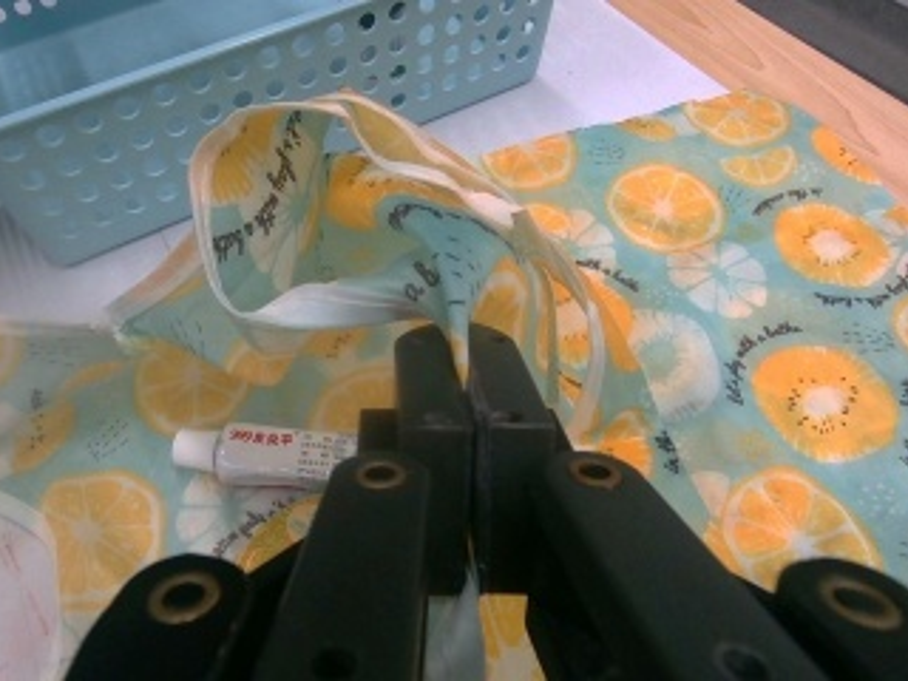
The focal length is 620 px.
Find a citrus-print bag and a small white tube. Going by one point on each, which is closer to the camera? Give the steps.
Citrus-print bag: at (787, 285), depth ~ 25.5 cm
Small white tube: at (259, 455), depth ~ 20.9 cm
Compare the depths: 20.9 < 25.5
Closer to the camera: small white tube
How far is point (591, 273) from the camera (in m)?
0.267
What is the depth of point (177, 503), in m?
0.220
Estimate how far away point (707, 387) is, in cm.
23.3
